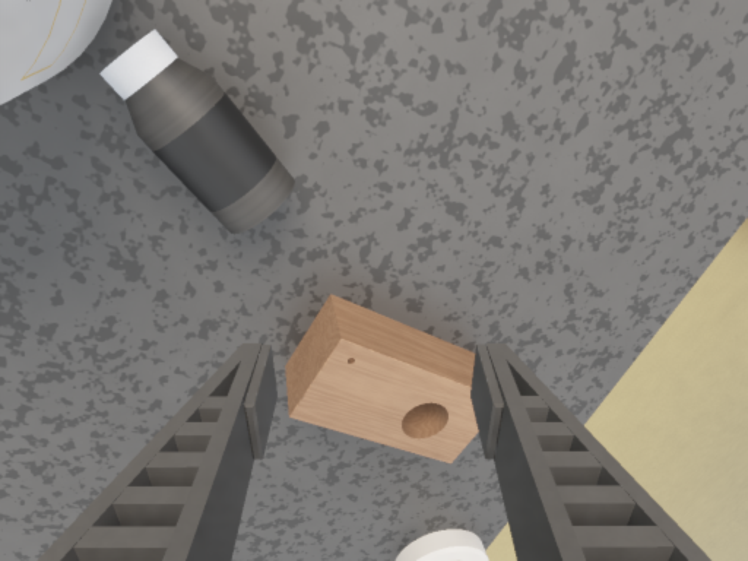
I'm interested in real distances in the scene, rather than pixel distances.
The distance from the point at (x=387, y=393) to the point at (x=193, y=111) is 7.4 in.
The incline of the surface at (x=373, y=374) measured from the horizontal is 0°.
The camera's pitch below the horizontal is 58°.
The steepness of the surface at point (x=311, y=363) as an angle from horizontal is 90°.
